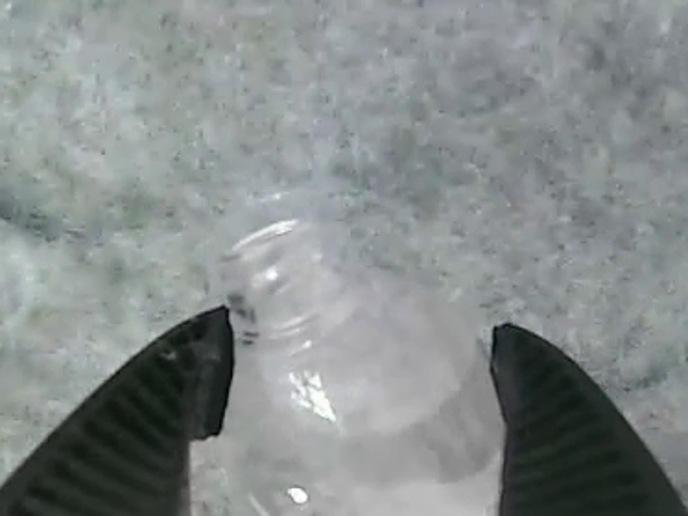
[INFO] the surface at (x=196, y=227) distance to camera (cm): 16.0
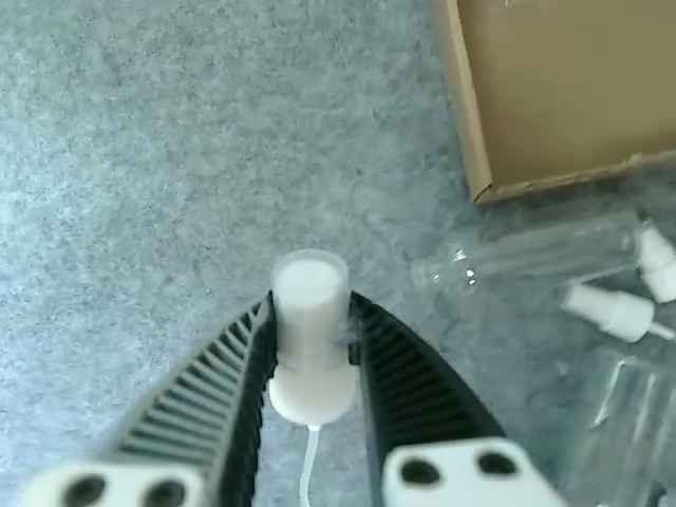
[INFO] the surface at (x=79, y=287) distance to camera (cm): 31.7
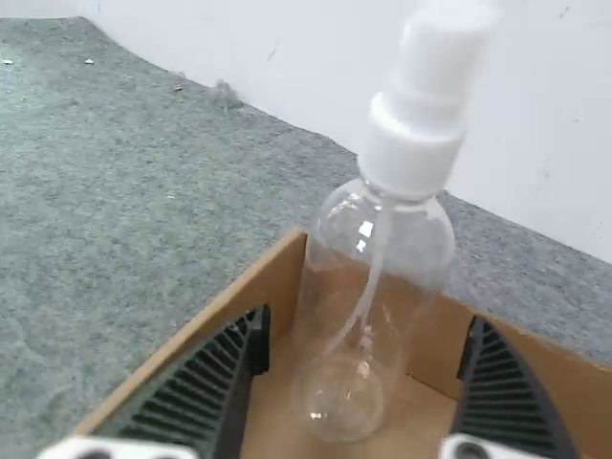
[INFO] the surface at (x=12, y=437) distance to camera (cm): 14.6
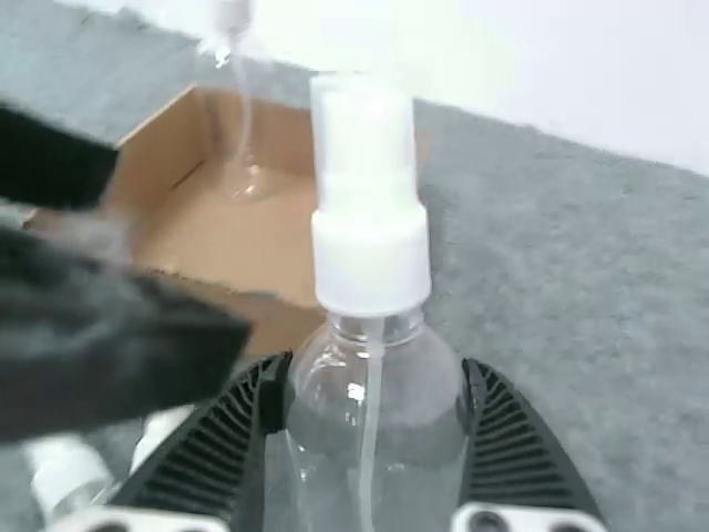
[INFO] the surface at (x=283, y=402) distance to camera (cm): 11.7
